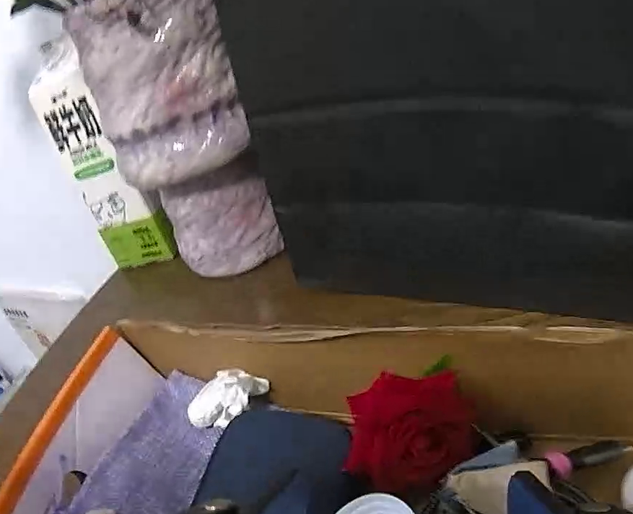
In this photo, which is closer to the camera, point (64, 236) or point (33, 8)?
point (33, 8)

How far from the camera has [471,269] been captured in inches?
11.93

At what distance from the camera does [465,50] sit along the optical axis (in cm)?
23.6

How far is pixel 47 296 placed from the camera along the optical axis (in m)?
0.896

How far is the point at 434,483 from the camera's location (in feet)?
0.631

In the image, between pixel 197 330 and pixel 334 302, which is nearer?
pixel 197 330

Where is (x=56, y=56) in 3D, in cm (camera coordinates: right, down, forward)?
(-22.1, -17.5, 39.4)

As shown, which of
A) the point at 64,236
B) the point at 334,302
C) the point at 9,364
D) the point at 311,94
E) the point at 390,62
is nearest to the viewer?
the point at 390,62

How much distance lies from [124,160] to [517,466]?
1.066 feet

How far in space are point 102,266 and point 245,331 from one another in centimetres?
56.6

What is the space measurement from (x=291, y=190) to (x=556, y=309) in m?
0.175

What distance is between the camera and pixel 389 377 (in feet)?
0.697

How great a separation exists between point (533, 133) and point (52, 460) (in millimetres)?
283

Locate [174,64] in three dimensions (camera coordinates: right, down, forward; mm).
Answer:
(-93, -124, 321)

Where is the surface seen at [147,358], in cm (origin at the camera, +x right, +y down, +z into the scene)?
(-9.7, 5.4, 29.3)

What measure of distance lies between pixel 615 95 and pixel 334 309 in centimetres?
21.7

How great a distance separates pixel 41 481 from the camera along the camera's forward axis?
221mm

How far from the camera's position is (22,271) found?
2.966ft

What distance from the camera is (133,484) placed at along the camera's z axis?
21.3 cm

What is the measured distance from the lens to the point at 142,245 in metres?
0.477

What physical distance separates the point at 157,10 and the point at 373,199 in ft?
0.600

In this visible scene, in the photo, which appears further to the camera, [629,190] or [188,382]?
[188,382]

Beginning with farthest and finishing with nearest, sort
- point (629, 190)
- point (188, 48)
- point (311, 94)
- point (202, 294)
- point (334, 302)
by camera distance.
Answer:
point (202, 294) → point (334, 302) → point (188, 48) → point (311, 94) → point (629, 190)
